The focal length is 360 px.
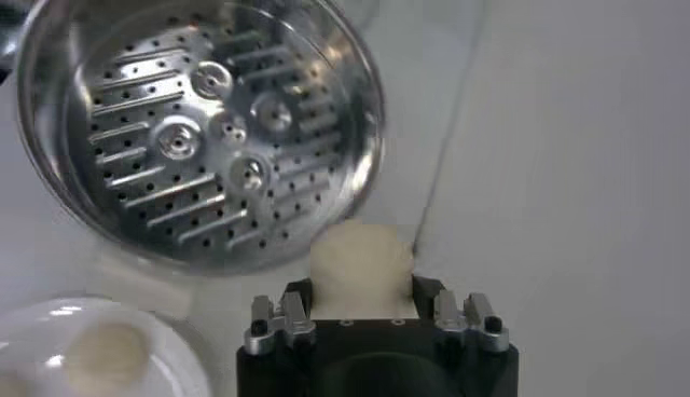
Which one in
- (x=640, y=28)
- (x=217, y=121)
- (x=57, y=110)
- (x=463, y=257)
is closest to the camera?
(x=57, y=110)

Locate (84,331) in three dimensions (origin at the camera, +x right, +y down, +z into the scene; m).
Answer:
(-0.306, 0.147, 0.409)

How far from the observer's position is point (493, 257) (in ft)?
2.062

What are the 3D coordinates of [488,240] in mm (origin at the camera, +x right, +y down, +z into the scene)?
(252, 62, 632)

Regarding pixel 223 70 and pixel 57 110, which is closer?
pixel 57 110

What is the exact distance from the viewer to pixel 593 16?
84.6 cm

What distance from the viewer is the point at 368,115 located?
1.195 ft

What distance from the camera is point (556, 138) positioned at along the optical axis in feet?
2.394

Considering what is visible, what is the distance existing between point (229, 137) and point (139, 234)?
12.8 centimetres

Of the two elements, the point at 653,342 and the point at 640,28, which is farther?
the point at 640,28

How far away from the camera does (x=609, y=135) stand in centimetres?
78.8

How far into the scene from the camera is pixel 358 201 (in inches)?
13.28

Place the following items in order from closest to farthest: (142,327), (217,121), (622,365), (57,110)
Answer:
(57,110)
(217,121)
(142,327)
(622,365)

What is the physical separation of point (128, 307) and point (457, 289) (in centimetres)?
47.8

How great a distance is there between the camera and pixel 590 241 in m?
0.711

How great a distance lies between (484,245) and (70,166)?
1.934 ft

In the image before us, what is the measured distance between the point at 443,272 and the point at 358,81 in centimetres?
35.6

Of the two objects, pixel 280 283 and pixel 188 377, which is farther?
pixel 280 283

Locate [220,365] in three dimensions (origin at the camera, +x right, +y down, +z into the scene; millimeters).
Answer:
(-166, 208, 460)

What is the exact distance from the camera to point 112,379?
41.4 centimetres

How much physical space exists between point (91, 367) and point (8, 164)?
26.0 cm

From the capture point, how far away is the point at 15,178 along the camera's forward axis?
1.376 feet

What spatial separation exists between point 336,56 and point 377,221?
0.875ft
